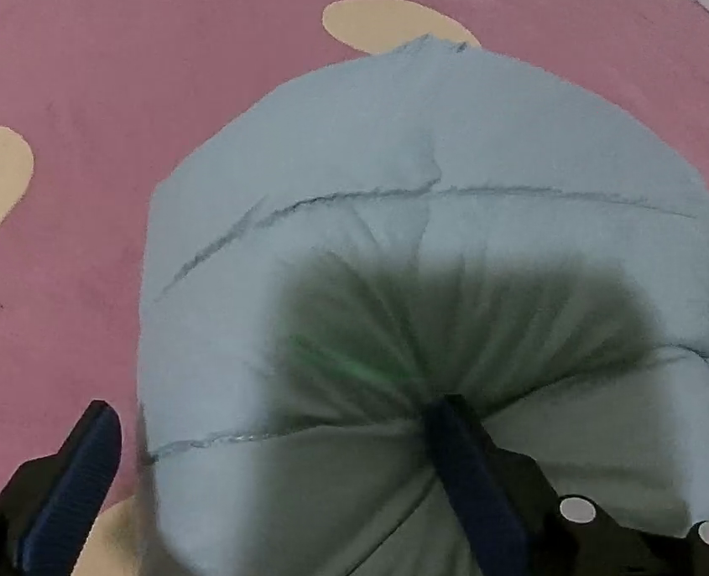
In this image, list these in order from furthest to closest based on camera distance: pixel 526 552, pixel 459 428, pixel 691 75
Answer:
pixel 691 75 → pixel 459 428 → pixel 526 552

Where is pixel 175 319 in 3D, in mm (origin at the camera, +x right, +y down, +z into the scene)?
(-40, 7, 112)

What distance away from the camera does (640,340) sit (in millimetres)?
115

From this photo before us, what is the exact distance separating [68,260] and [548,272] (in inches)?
6.65

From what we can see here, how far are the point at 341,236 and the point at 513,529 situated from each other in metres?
0.067

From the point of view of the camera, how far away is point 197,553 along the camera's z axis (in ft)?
0.284

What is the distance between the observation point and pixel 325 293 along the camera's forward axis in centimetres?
10.6

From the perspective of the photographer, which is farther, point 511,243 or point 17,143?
point 17,143

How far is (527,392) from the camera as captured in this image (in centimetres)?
12.2

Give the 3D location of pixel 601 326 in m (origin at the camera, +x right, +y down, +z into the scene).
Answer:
(0.061, 0.009, 0.116)

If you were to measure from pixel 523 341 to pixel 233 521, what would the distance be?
75 mm

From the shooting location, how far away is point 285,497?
0.301 feet

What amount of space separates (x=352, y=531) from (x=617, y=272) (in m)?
0.085

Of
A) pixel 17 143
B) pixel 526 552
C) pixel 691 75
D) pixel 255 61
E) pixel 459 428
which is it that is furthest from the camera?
pixel 691 75

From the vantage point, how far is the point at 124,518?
0.131 meters

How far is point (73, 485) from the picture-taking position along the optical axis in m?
0.080

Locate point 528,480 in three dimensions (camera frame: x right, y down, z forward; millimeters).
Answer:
(33, 35, 87)

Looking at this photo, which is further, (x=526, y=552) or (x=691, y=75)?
(x=691, y=75)

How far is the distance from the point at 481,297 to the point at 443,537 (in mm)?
52

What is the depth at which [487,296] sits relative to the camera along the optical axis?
114 mm

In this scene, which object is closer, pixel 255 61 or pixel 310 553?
pixel 310 553

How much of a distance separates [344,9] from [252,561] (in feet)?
1.053

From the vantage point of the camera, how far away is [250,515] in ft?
0.292
